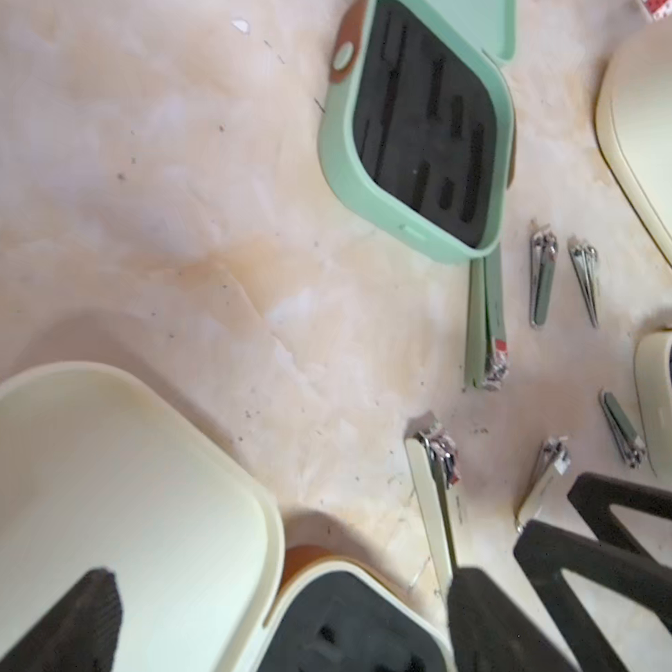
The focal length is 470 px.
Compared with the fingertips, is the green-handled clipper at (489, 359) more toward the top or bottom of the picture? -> Top.
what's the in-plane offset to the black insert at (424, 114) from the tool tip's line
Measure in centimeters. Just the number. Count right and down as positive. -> [7.2, -7.3]
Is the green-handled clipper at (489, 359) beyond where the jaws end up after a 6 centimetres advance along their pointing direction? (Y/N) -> Y.
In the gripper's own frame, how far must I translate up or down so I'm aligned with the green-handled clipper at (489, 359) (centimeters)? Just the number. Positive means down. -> 3.2
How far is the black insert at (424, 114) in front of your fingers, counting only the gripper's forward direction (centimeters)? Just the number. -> 18.7
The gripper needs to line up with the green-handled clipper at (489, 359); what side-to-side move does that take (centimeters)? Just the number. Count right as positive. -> 10.8
